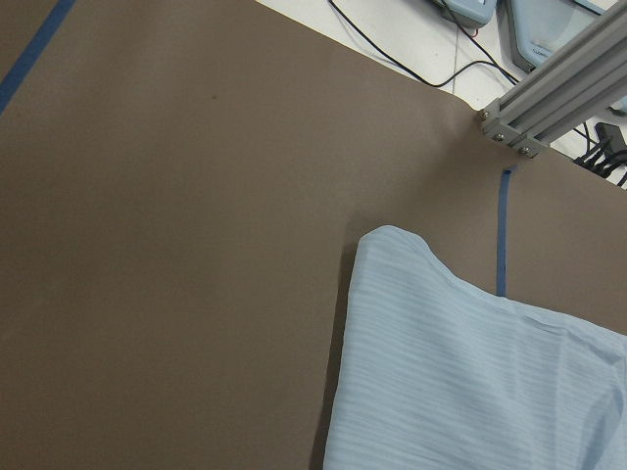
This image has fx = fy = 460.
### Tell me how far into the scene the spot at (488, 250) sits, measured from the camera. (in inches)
15.8 inches

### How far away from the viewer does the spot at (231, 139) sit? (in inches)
13.4 inches

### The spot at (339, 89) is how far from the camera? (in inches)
15.8 inches

